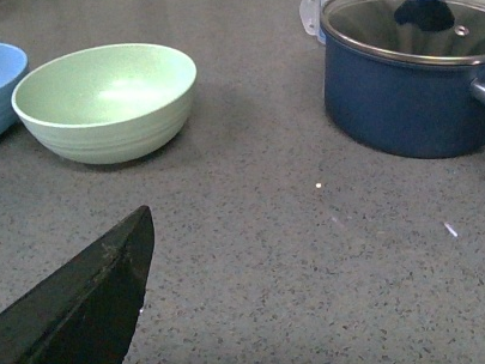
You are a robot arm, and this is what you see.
(1) For the slowest grab of the green bowl at x=102, y=105, should the gripper parked at the left or right edge of the picture be used?
Solution: right
(2) Should the operator aim the camera further left or right to frame the green bowl at x=102, y=105 in the middle?
Solution: left
